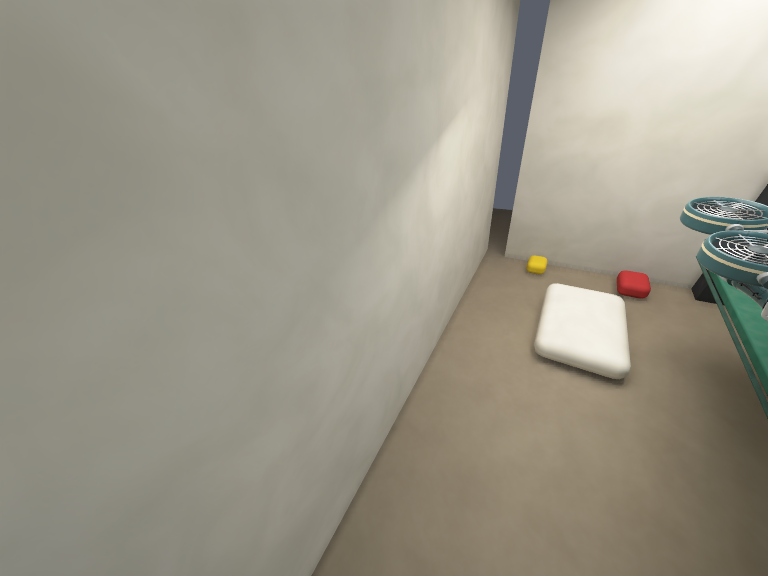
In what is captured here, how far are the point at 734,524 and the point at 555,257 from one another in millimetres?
2193

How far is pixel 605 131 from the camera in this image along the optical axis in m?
2.171

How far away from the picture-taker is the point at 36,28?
331 mm

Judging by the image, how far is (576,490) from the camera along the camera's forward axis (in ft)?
4.784

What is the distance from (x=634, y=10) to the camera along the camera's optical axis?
5.820 ft

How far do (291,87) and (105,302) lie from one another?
57.6cm

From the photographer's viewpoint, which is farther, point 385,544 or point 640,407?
point 640,407

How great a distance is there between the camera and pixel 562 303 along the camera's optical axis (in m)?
2.286

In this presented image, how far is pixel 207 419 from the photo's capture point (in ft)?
2.135

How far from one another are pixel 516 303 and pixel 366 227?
208.9cm

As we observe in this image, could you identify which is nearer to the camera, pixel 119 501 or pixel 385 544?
pixel 119 501

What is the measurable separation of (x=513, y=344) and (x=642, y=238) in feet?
5.126

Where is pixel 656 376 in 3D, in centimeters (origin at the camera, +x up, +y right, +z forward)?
(-61.1, 188.2, 189.1)

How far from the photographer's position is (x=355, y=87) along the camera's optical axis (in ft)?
2.659

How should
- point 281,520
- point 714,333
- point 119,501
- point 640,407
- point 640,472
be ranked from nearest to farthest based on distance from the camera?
point 119,501
point 281,520
point 640,472
point 640,407
point 714,333

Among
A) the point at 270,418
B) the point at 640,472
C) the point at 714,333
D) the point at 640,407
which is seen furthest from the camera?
the point at 714,333

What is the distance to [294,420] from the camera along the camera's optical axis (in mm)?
933

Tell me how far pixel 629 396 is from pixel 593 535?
0.916 meters

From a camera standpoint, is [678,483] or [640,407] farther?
[640,407]

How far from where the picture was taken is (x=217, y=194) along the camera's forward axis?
0.552 m

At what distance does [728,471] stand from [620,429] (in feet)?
1.491

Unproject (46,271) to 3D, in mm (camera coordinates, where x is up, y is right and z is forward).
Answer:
(23, -472, 383)

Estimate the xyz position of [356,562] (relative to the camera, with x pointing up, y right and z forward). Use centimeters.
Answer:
(-134.5, -13.5, 134.1)
